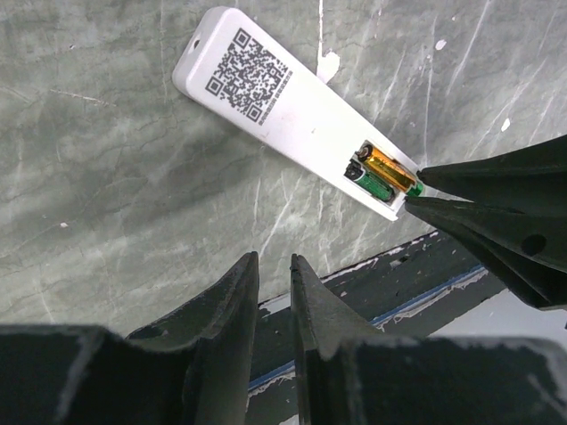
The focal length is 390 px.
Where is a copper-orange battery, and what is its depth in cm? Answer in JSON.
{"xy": [389, 169], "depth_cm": 20.2}
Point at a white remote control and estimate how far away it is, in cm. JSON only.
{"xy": [239, 75], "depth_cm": 14.4}
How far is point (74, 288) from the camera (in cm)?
16.7
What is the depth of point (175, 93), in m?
0.155
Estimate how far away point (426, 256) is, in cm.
30.5
